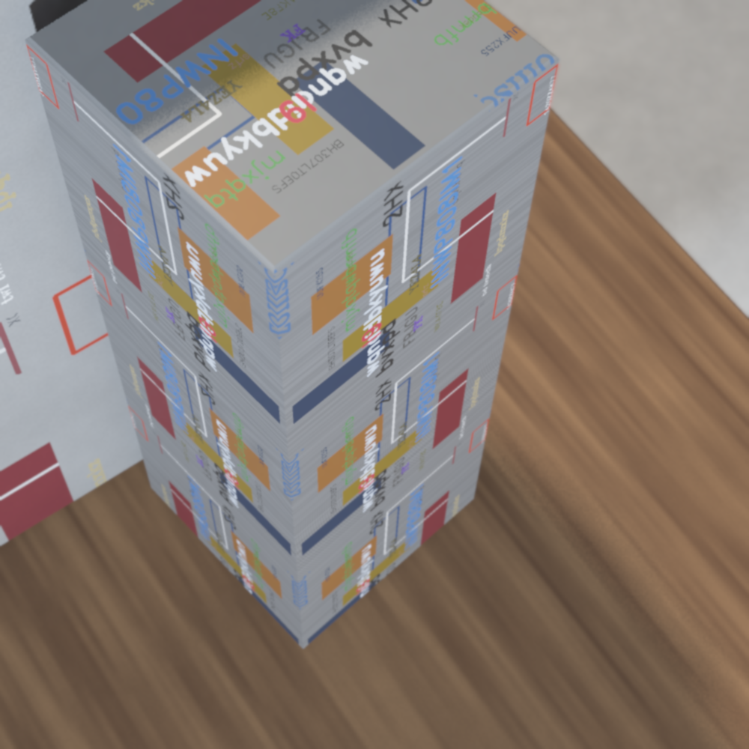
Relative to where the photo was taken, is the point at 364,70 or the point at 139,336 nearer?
the point at 364,70

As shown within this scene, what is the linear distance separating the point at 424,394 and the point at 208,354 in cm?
6.3

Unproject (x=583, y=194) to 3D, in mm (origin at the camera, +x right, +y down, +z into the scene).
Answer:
(75, -64, 511)

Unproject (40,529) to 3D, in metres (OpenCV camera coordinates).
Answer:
(-0.104, 0.048, 0.445)

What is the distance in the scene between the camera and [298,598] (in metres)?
0.389

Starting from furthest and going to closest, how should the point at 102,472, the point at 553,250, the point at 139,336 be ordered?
the point at 553,250
the point at 102,472
the point at 139,336

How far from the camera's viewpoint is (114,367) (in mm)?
403

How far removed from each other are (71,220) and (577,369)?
0.198 meters

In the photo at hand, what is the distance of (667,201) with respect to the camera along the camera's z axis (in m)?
1.397

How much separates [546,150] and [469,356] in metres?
0.187

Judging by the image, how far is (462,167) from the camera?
10.79 inches

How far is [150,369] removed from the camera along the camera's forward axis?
357mm

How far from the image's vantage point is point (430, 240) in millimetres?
287

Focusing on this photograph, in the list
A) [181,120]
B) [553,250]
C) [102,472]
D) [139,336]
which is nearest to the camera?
[181,120]

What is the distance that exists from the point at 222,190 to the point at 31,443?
175 millimetres

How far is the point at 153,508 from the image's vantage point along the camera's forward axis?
44.9 centimetres

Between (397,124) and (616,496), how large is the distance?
0.221m

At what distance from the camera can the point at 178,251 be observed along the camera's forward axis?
0.281m

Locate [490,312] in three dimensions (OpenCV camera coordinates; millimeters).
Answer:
(28, -15, 343)

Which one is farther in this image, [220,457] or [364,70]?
[220,457]

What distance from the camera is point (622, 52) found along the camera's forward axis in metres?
1.489

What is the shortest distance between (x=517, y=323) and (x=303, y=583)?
142 mm
